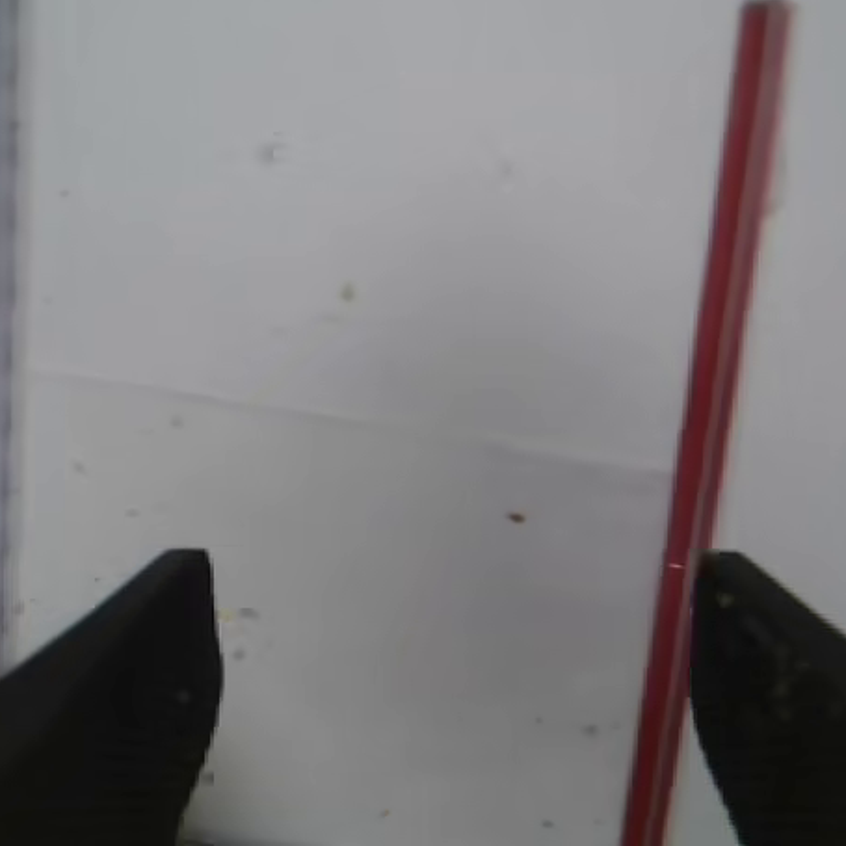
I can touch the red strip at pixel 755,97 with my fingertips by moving 6.5 cm to the right, 5.7 cm up and 10.4 cm forward.
